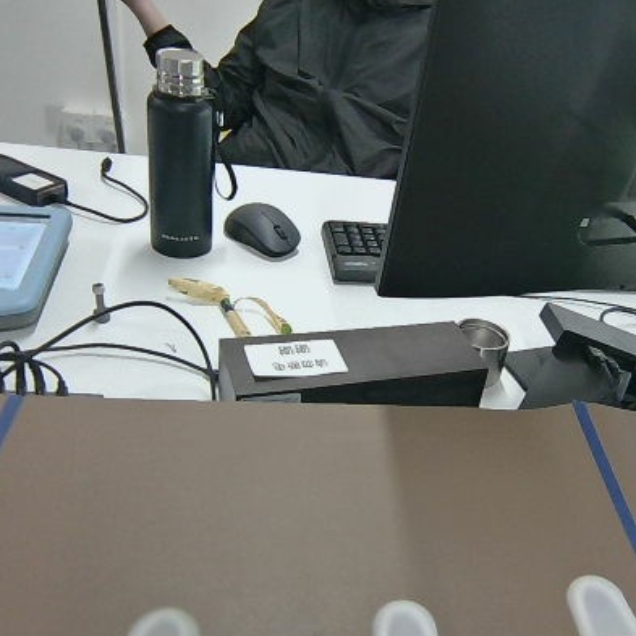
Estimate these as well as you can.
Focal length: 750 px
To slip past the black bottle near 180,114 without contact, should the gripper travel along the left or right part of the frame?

right

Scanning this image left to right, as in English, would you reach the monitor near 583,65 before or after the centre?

after

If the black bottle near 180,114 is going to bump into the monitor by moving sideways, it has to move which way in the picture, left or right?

right

